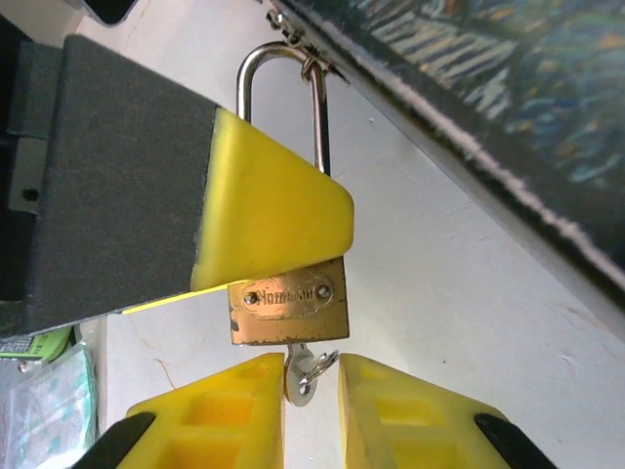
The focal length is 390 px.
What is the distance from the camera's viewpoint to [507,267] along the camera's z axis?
0.376 feet

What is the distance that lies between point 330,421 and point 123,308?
0.310 feet

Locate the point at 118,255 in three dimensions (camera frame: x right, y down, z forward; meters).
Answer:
(-0.035, 0.004, 0.069)

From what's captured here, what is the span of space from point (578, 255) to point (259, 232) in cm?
5.5

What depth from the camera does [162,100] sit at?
7.0 centimetres

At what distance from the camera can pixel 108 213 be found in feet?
0.224

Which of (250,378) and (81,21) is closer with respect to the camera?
(250,378)

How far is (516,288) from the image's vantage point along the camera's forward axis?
11.1 cm

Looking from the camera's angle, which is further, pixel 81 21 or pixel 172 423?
pixel 81 21

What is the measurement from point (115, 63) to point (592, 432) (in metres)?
0.132

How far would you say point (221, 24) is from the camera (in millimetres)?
268

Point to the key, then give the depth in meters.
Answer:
(301, 379), 0.101 meters

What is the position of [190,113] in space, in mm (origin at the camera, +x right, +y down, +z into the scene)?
(-22, -23, 71)

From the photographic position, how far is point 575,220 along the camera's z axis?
0.108ft

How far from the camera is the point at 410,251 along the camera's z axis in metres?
0.135

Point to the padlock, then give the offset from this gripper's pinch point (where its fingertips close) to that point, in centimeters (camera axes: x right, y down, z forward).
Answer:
(288, 311), offset (-0.7, -1.5, 0.1)

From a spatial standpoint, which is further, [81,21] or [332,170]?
[81,21]

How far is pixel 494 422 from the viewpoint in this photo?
6.2 centimetres

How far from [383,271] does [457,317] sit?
0.031 metres
